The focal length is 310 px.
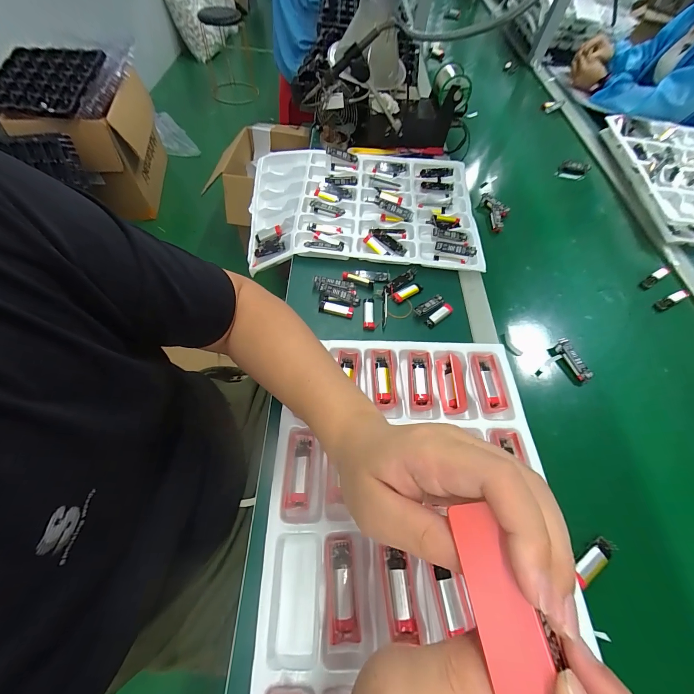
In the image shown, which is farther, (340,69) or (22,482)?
(340,69)

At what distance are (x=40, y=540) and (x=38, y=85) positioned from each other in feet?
6.816

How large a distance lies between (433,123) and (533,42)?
0.982m

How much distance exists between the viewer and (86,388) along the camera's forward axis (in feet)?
0.658

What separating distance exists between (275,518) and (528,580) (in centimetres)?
27.1

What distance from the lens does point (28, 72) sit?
4.546ft

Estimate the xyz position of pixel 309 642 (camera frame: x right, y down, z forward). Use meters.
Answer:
(-0.035, 0.279, 0.289)

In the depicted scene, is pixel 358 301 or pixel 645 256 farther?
pixel 645 256

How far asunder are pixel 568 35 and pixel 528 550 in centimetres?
187.9

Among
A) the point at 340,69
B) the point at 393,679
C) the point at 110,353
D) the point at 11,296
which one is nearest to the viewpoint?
the point at 393,679

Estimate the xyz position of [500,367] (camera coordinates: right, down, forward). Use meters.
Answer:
(0.219, 0.029, 0.438)

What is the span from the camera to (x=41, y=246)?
17.4 centimetres

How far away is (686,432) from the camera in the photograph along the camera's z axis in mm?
463

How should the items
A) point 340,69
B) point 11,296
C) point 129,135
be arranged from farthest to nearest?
point 129,135 > point 340,69 > point 11,296

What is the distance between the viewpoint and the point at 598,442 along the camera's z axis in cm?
49.0

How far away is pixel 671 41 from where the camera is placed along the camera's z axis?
110.5cm

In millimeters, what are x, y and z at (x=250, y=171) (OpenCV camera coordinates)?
(-475, -865, 1513)

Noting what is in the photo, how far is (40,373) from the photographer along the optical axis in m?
0.175

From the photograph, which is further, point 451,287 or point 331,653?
point 451,287

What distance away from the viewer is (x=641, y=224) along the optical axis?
0.703m

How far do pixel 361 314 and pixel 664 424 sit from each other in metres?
0.493

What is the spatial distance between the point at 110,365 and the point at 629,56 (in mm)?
1825

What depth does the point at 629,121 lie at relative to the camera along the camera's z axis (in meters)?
0.857
